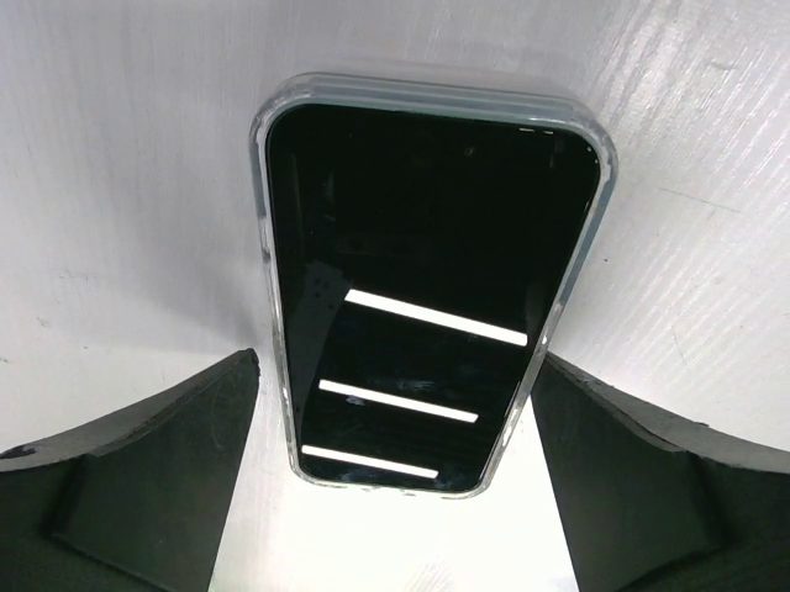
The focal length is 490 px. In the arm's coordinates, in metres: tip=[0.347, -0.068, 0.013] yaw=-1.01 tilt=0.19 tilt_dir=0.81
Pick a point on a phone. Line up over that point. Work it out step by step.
Phone: pixel (432, 215)
Spot straight below the gripper: (392, 359)
Error right in the image ≈ 0.010 m
Error up in the image ≈ 0.057 m
Image right, in the arm's axes = (cos(yaw), sin(yaw)) = (cos(-1.01), sin(-1.01)) = (0.532, -0.847)
Image up, in the arm's axes = (-sin(yaw), cos(yaw)) = (0.847, 0.532)
Move = error right × image right + error up × image up = 0.010 × (0.532, -0.847) + 0.057 × (0.847, 0.532) = (0.054, 0.022) m
Target = tip + move = (0.347, -0.068) + (0.054, 0.022) = (0.401, -0.046) m
Length of the move = √(0.054² + 0.022²) = 0.058 m
Lined up to begin with (within 0.02 m)? 0.058 ≥ 0.02, so no
